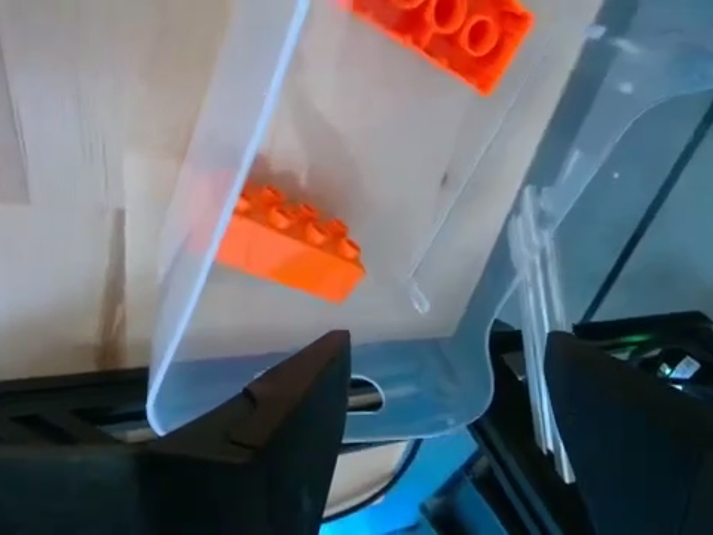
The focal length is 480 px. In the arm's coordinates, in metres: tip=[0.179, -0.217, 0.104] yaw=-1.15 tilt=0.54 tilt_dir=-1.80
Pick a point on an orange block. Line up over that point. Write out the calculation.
Orange block: pixel (287, 247)
Going straight down, the gripper lands at: (309, 154)
Error right in the image ≈ -0.021 m
Error up in the image ≈ -0.017 m
Image right, in the arm's axes = (cos(yaw), sin(yaw)) = (cos(-1.15), sin(-1.15)) = (0.408, -0.913)
Image up, in the arm's axes = (-sin(yaw), cos(yaw)) = (0.913, 0.408)
Move = error right · image right + error up · image up = -0.021 · (0.408, -0.913) + (-0.017) · (0.913, 0.408) = (-0.024, 0.012) m
New position = tip + move = (0.179, -0.217) + (-0.024, 0.012) = (0.155, -0.205) m
Length of the move = √((-0.024)² + 0.012²) = 0.027 m
Lined up before moving (within 0.02 m)? 0.027 ≥ 0.02, so no
